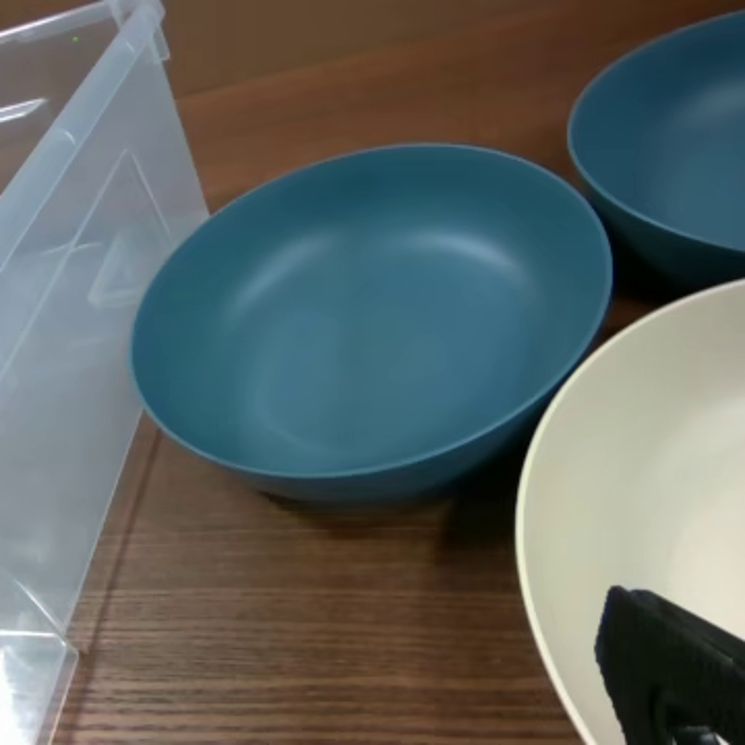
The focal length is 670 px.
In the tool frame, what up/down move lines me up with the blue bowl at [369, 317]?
down by 1.7 inches

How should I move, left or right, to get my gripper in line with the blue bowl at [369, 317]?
right

